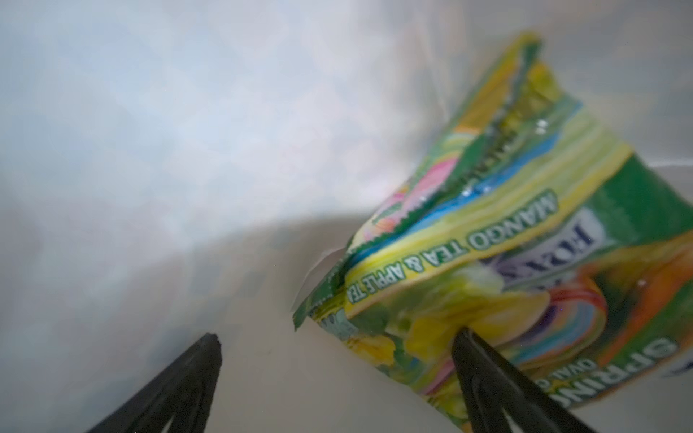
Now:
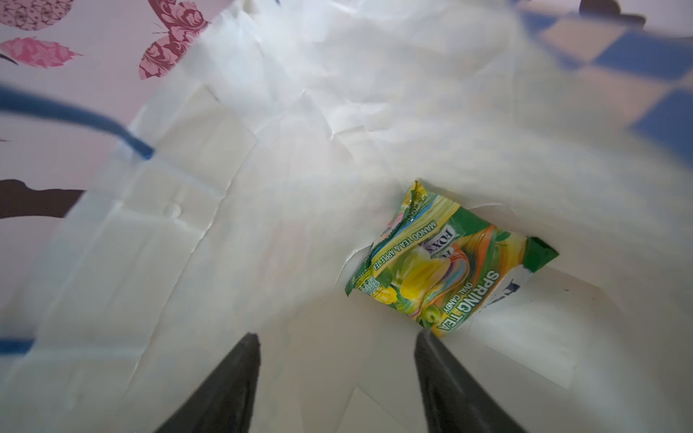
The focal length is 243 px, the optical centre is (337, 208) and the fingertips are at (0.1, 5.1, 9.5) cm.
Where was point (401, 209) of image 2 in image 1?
[447, 149]
